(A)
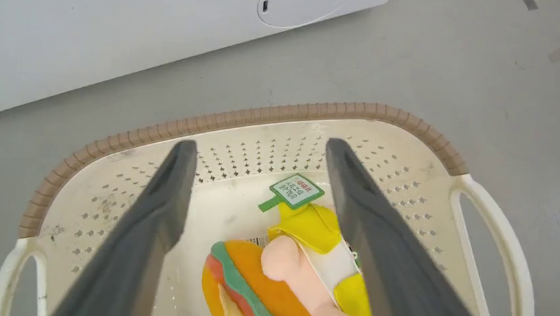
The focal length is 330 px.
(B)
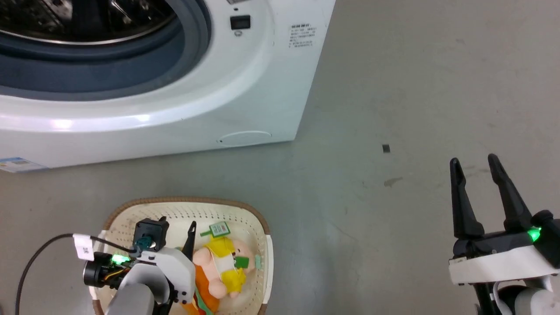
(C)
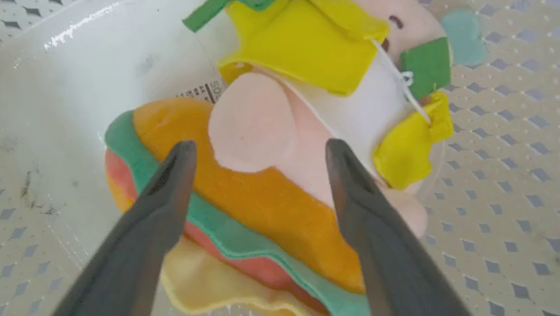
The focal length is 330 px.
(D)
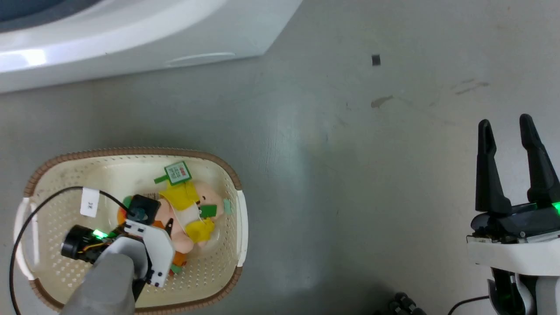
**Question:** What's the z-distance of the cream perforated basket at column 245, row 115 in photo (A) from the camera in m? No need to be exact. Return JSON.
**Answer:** {"estimate_m": 0.22}

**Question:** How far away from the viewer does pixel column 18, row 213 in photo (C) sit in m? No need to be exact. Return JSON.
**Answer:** {"estimate_m": 0.18}

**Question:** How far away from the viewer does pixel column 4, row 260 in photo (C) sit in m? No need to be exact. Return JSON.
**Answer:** {"estimate_m": 0.17}

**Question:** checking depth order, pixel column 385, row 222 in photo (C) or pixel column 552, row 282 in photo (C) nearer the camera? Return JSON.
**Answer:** {"estimate": "pixel column 385, row 222 in photo (C)"}

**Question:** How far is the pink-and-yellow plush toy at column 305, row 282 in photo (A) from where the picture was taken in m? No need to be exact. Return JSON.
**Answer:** {"estimate_m": 0.28}

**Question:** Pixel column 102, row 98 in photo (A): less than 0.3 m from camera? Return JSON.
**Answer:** {"estimate": false}

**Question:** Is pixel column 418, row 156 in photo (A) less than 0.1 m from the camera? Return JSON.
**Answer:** {"estimate": false}

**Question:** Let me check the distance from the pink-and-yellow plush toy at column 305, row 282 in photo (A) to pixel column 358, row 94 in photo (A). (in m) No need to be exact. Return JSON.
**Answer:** {"estimate_m": 0.23}

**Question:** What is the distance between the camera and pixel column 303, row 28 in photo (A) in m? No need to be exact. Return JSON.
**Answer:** {"estimate_m": 0.41}

